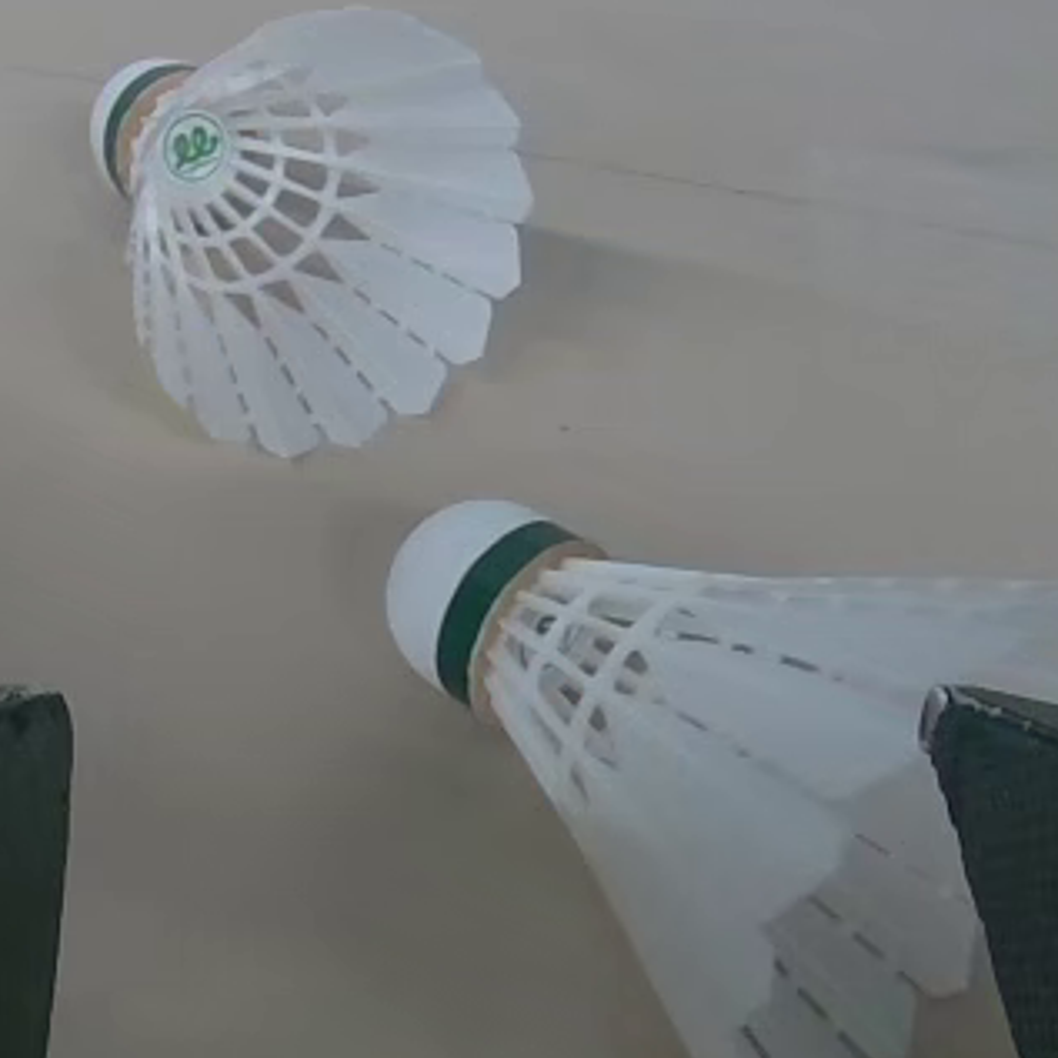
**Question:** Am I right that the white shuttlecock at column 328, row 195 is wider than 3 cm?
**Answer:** Yes

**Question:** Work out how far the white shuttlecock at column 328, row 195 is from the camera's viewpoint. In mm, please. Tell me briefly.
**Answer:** The white shuttlecock at column 328, row 195 appears at a camera distance of 196 mm.

